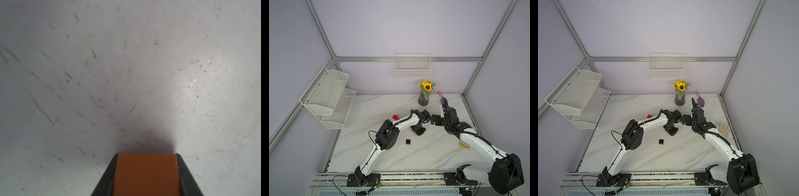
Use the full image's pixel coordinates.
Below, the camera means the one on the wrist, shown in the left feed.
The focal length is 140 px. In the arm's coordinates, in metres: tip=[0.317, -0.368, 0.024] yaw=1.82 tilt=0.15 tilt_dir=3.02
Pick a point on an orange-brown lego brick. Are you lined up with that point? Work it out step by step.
Orange-brown lego brick: at (147, 173)
Going straight down, the gripper lands at: (147, 158)
Error right in the image: about -0.001 m
Error up in the image: about 0.014 m (measured in the arm's xy plane; from this camera angle, the point appears below the landing spot)
Image right, in the arm's axes = (cos(yaw), sin(yaw)) = (cos(1.82), sin(1.82)) = (-0.247, 0.969)
Image up, in the arm's axes = (-sin(yaw), cos(yaw)) = (-0.969, -0.247)
Move = error right * image right + error up * image up = -0.001 * (-0.247, 0.969) + 0.014 * (-0.969, -0.247) = (-0.013, -0.004) m
Target = tip + move = (0.317, -0.368) + (-0.013, -0.004) = (0.304, -0.372) m
Length of the move = sqrt((-0.013)^2 + (-0.004)^2) = 0.014 m
Lined up (within 0.02 m)? 0.014 < 0.02, so yes
